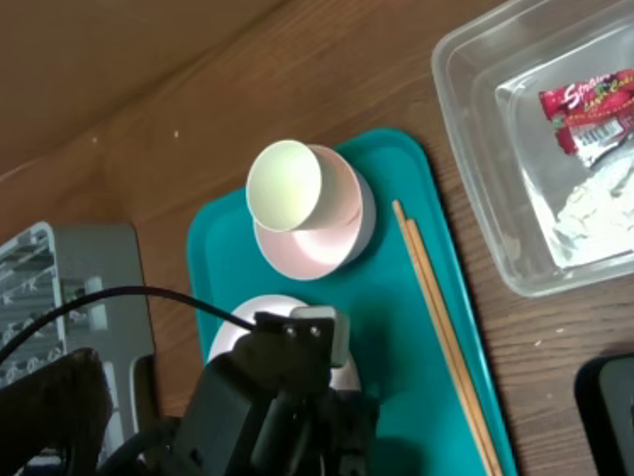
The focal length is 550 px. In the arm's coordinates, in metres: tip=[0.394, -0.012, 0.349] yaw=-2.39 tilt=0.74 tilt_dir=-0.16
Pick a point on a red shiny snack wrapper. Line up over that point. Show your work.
Red shiny snack wrapper: pixel (597, 107)
Spot straight below the gripper: (609, 283)
Error right in the picture ≈ 0.003 m
Error up in the picture ≈ 0.122 m
Picture right, in the arm's axes = (cos(yaw), sin(yaw)) = (cos(-2.39), sin(-2.39)) = (-0.731, -0.683)
Picture up, in the arm's axes = (-sin(yaw), cos(yaw)) = (0.683, -0.731)
Move = error right · picture right + error up · picture up = 0.003 · (-0.731, -0.683) + 0.122 · (0.683, -0.731) = (0.081, -0.091) m
Goal = tip + move = (0.394, -0.012) + (0.081, -0.091) = (0.475, -0.103) m
Distance to move = √(0.081² + (-0.091)²) = 0.122 m
Already lined up (within 0.02 m)? 0.122 ≥ 0.02, so no
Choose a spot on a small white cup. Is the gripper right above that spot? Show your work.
Small white cup: pixel (302, 195)
Spot straight below the gripper: (609, 283)
Error right in the picture ≈ -0.220 m
Error up in the picture ≈ 0.068 m
Picture right, in the arm's axes = (cos(yaw), sin(yaw)) = (cos(-2.39), sin(-2.39)) = (-0.731, -0.683)
Picture up, in the arm's axes = (-sin(yaw), cos(yaw)) = (0.683, -0.731)
Move = error right · picture right + error up · picture up = -0.220 · (-0.731, -0.683) + 0.068 · (0.683, -0.731) = (0.207, 0.101) m
Goal = tip + move = (0.394, -0.012) + (0.207, 0.101) = (0.601, 0.089) m
Distance to move = √(0.207² + 0.101²) = 0.230 m
Lined up (within 0.02 m)? 0.230 ≥ 0.02, so no
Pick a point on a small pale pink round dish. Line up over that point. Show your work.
Small pale pink round dish: pixel (307, 254)
Spot straight below the gripper: (609, 283)
Error right in the picture ≈ -0.243 m
Error up in the picture ≈ 0.019 m
Picture right, in the arm's axes = (cos(yaw), sin(yaw)) = (cos(-2.39), sin(-2.39)) = (-0.731, -0.683)
Picture up, in the arm's axes = (-sin(yaw), cos(yaw)) = (0.683, -0.731)
Move = error right · picture right + error up · picture up = -0.243 · (-0.731, -0.683) + 0.019 · (0.683, -0.731) = (0.191, 0.152) m
Goal = tip + move = (0.394, -0.012) + (0.191, 0.152) = (0.585, 0.140) m
Distance to move = √(0.191² + 0.152²) = 0.244 m
Already lined up (within 0.02 m)? 0.244 ≥ 0.02, so no
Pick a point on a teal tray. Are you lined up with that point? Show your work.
Teal tray: pixel (424, 453)
Spot straight below the gripper: (609, 283)
Error right in the picture ≈ -0.149 m
Error up in the picture ≈ -0.145 m
Picture right, in the arm's axes = (cos(yaw), sin(yaw)) = (cos(-2.39), sin(-2.39)) = (-0.731, -0.683)
Picture up, in the arm's axes = (-sin(yaw), cos(yaw)) = (0.683, -0.731)
Move = error right · picture right + error up · picture up = -0.149 · (-0.731, -0.683) + (-0.145) · (0.683, -0.731) = (0.010, 0.208) m
Goal = tip + move = (0.394, -0.012) + (0.010, 0.208) = (0.404, 0.196) m
Distance to move = √(0.010² + 0.208²) = 0.208 m
Lined up (within 0.02 m)? 0.208 ≥ 0.02, so no
